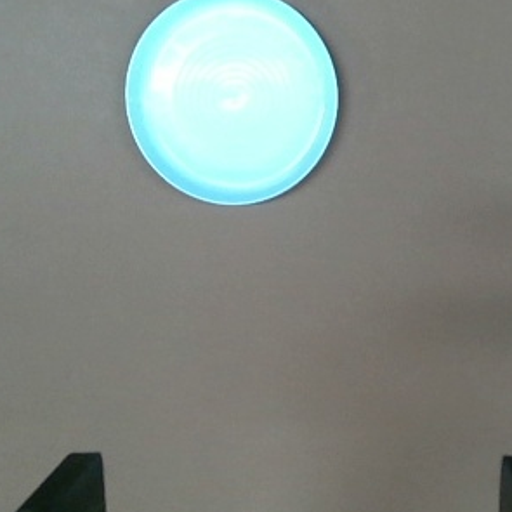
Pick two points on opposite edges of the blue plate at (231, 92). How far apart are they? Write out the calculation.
True size ≈ 18.4 cm
Opposite edges: (125, 97), (337, 97)
Size in pixels = 337 - 125 = 212 px
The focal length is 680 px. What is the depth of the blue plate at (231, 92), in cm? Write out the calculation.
Depth = focal length × true size / size in pixels = 680 × 18.4 / 212 = 59.0 cm
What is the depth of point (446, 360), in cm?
63.4
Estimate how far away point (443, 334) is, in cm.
63.0
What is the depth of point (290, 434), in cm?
65.0
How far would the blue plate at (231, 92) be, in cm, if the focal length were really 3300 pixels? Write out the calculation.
Depth = focal length × true size / size in pixels = 3300 × 18.4 / 212 = 286.4 cm
